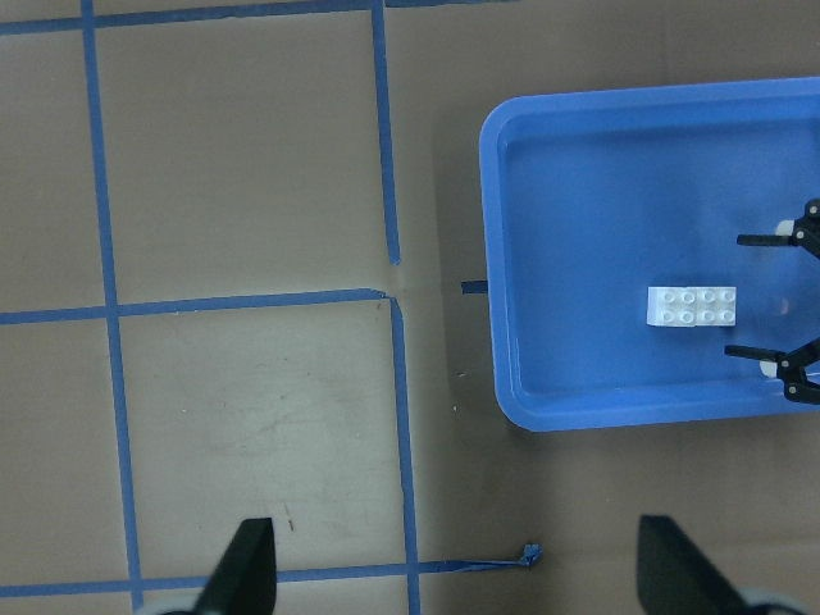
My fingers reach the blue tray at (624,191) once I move 16.4 cm right, 12.0 cm up and 34.9 cm forward.
